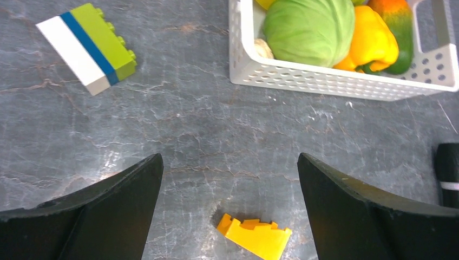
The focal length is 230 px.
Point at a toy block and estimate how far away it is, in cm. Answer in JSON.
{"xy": [255, 235], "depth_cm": 22.9}
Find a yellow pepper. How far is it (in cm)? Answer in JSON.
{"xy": [373, 51], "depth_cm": 26.6}
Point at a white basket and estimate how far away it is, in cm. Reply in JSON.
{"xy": [255, 70], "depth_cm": 22.9}
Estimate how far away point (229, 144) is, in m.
0.267
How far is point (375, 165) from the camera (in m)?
0.335
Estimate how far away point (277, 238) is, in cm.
23.6
